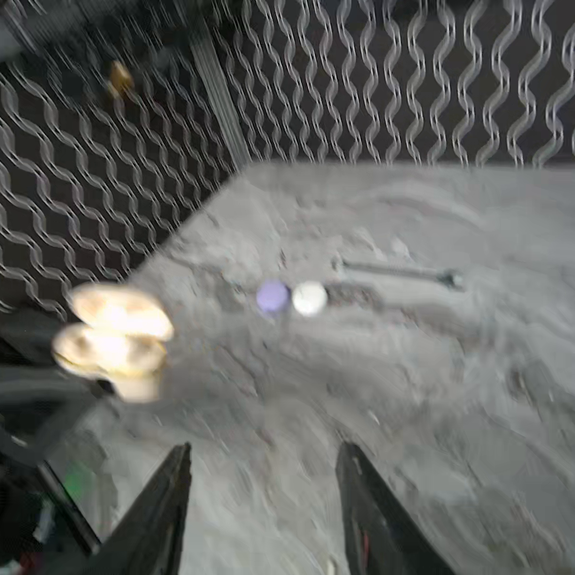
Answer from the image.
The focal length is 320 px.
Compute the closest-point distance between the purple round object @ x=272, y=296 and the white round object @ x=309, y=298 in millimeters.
12

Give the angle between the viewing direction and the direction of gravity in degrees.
46

